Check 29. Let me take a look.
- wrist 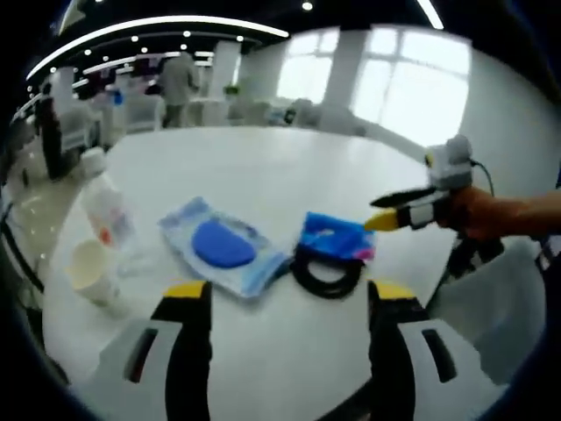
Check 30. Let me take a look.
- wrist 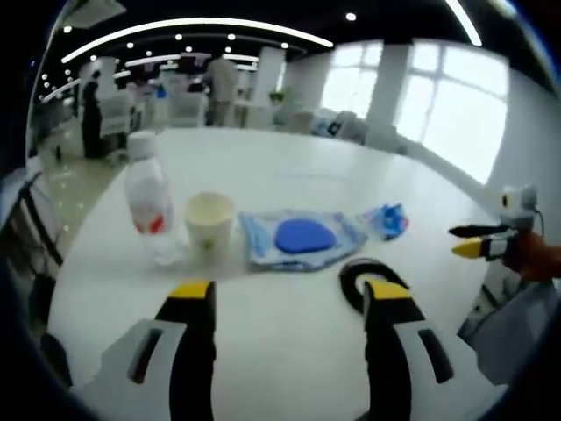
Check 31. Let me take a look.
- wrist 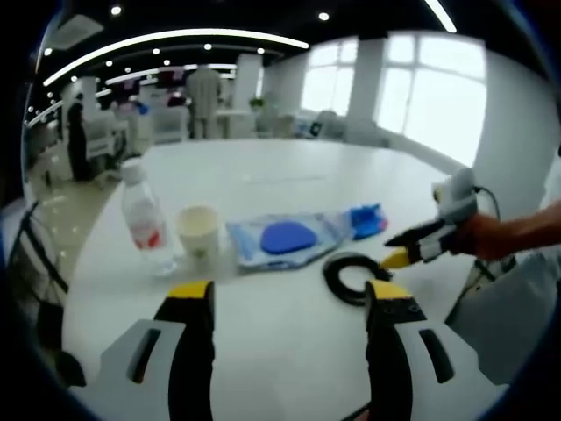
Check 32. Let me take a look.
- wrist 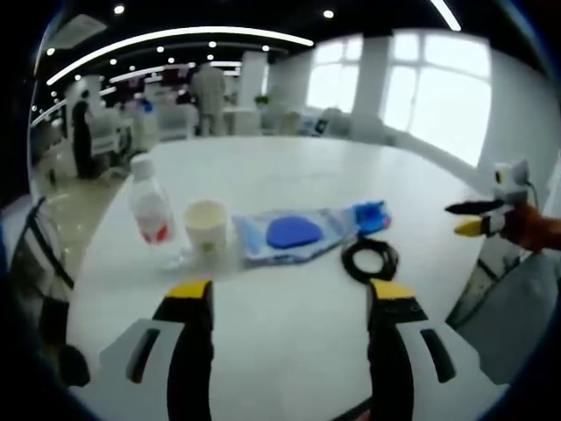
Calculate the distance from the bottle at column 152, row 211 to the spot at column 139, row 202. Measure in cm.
approximately 2.0 cm

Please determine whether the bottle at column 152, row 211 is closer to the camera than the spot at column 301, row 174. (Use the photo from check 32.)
yes

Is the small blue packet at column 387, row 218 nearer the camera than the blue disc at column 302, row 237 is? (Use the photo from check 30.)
no

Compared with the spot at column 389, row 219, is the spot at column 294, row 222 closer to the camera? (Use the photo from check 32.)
yes

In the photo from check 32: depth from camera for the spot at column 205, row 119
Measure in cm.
approximately 213.2 cm

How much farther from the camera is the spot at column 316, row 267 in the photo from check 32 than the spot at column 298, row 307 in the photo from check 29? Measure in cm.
7.0 cm

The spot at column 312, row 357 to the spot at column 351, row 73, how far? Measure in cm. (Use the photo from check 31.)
approximately 378.5 cm

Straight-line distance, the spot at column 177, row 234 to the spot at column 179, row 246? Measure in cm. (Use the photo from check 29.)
approximately 2.7 cm

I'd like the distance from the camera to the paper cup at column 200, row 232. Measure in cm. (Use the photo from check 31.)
approximately 23.1 cm

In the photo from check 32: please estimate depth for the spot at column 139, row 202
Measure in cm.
approximately 16.9 cm

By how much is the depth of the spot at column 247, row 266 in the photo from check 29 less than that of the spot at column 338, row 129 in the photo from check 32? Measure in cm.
206.4 cm

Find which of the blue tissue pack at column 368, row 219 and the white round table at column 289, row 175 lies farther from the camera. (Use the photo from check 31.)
the white round table

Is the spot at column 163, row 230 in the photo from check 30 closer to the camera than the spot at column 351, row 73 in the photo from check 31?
yes

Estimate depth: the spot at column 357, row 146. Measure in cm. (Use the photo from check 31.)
approximately 144.2 cm

